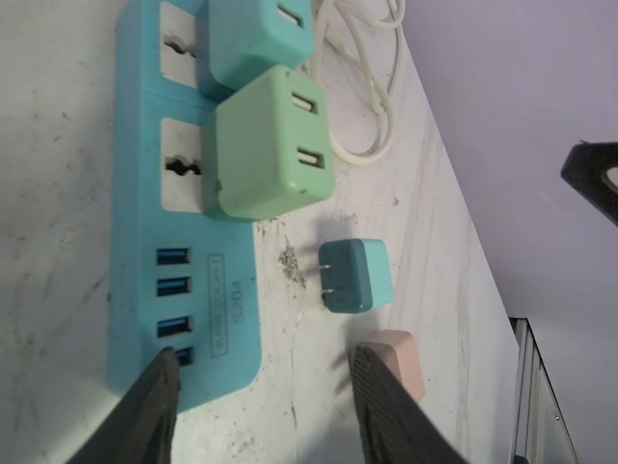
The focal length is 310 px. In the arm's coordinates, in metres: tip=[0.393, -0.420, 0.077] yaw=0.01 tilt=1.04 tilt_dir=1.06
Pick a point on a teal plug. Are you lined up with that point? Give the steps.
Teal plug: at (257, 11)
Going straight down, the gripper lands at: (221, 361)
Gap right in the picture ≈ -0.024 m, ignoring height (the point only appears right of the landing spot because of the viewpoint)
Gap up in the picture ≈ 0.099 m
Picture right, in the arm's axes = (cos(yaw), sin(yaw)) = (cos(0.01), sin(0.01)) = (1.000, 0.010)
Picture up, in the arm's axes = (-sin(yaw), cos(yaw)) = (-0.010, 1.000)
Move = gap right × picture right + gap up × picture up = -0.024 × (1.000, 0.010) + 0.099 × (-0.010, 1.000) = (-0.025, 0.099) m
Target = tip + move = (0.393, -0.420) + (-0.025, 0.099) = (0.368, -0.321) m
Length of the move = √((-0.025)² + 0.099²) = 0.102 m
Lined up (within 0.02 m)? 0.102 ≥ 0.02, so no
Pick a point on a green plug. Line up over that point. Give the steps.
Green plug: at (268, 146)
Going straight down, the gripper lands at: (221, 361)
Gap right in the picture ≈ -0.015 m, ignoring height (the point only appears right of the landing spot because of the viewpoint)
Gap up in the picture ≈ 0.058 m
Picture right, in the arm's axes = (cos(yaw), sin(yaw)) = (cos(0.01), sin(0.01)) = (1.000, 0.010)
Picture up, in the arm's axes = (-sin(yaw), cos(yaw)) = (-0.010, 1.000)
Move = gap right × picture right + gap up × picture up = -0.015 × (1.000, 0.010) + 0.058 × (-0.010, 1.000) = (-0.016, 0.058) m
Target = tip + move = (0.393, -0.420) + (-0.016, 0.058) = (0.377, -0.362) m
Length of the move = √((-0.016)² + 0.058²) = 0.060 m
Lined up already (within 0.02 m)? 0.060 ≥ 0.02, so no
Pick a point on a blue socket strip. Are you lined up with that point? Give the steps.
Blue socket strip: at (181, 251)
Going straight down, the gripper lands at: (221, 361)
Gap right in the picture ≈ -0.021 m
Gap up in the picture ≈ 0.034 m
Picture right, in the arm's axes = (cos(yaw), sin(yaw)) = (cos(0.01), sin(0.01)) = (1.000, 0.010)
Picture up, in the arm's axes = (-sin(yaw), cos(yaw)) = (-0.010, 1.000)
Move = gap right × picture right + gap up × picture up = -0.021 × (1.000, 0.010) + 0.034 × (-0.010, 1.000) = (-0.021, 0.034) m
Target = tip + move = (0.393, -0.420) + (-0.021, 0.034) = (0.372, -0.386) m
Length of the move = √((-0.021)² + 0.034²) = 0.040 m
Lined up (within 0.02 m)? 0.040 ≥ 0.02, so no
